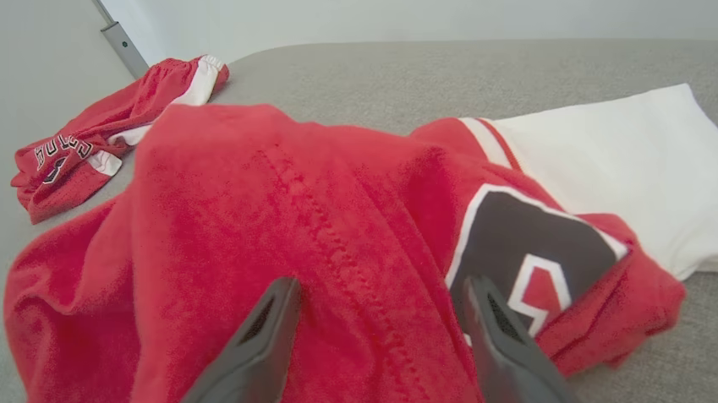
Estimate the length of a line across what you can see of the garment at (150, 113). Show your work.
Physical size ≈ 21.6 cm
Edges: (18, 196), (226, 66)
Apparent size = sqrt((226 - 18)^2 + (196 - 66)^2) = 245 px
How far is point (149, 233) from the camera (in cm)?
10.7
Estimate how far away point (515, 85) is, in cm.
25.5
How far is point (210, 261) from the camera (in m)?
0.107
